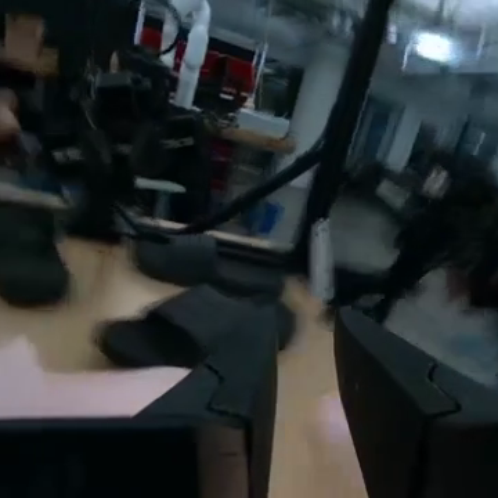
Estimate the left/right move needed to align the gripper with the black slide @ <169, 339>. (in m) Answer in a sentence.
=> The sideways correction needed to align the end effector with the black slide @ <169, 339> is 0.104 m left.
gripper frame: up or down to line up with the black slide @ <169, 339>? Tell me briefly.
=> It's down.
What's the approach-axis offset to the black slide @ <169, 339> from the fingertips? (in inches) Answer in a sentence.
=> The along-axis distance from the fingertips to the black slide @ <169, 339> works out to 11.0 in.
